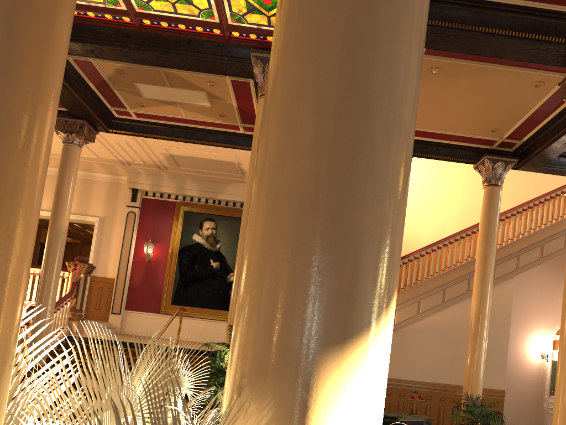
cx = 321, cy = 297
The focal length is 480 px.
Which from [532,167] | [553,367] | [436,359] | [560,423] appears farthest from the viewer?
[553,367]

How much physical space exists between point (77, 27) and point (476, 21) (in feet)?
18.0

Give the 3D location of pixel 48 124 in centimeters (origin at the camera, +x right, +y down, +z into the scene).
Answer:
(-63, -40, 109)

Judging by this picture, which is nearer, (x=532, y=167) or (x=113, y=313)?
(x=532, y=167)

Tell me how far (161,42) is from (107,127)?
3.89 metres

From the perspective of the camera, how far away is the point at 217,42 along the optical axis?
6.92 meters

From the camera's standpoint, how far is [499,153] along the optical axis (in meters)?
9.67

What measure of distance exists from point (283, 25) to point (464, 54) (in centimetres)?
665

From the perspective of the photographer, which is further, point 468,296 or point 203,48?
point 468,296

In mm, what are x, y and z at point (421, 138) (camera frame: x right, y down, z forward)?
(1943, -3149, 9492)

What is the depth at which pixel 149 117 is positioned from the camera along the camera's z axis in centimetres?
994

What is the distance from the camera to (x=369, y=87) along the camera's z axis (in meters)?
0.94

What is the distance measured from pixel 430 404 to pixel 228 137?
7494mm

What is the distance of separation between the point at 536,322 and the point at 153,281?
39.3 ft

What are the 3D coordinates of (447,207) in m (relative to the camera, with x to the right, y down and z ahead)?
(4.02, -2.90, 15.33)

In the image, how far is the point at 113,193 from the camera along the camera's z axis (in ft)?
48.7

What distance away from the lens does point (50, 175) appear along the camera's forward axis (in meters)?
14.8

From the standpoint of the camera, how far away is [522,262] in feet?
37.4

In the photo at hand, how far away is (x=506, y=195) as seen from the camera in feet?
50.7

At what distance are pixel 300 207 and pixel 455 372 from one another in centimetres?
1091

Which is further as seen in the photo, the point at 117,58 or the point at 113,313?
the point at 113,313

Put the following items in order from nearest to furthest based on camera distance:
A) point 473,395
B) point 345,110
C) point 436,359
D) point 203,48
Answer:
1. point 345,110
2. point 203,48
3. point 473,395
4. point 436,359

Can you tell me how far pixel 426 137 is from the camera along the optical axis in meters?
9.45
